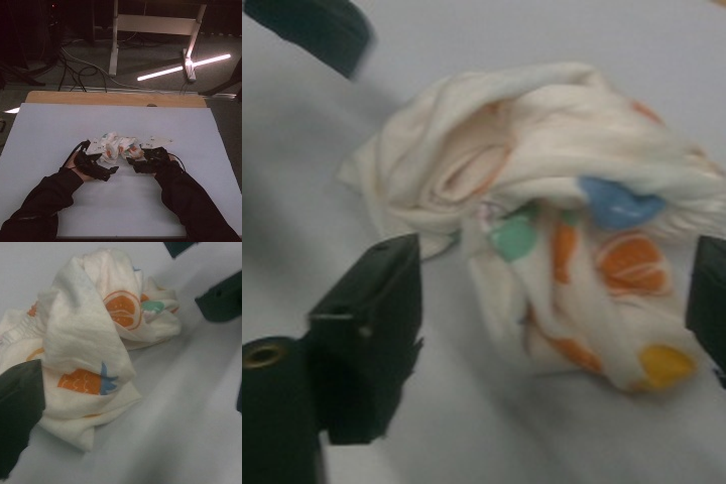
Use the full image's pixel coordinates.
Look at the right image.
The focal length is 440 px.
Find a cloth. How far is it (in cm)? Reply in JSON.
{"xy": [559, 202], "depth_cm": 11.8}
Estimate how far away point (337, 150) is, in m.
0.203
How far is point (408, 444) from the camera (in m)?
0.131
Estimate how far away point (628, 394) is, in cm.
14.2
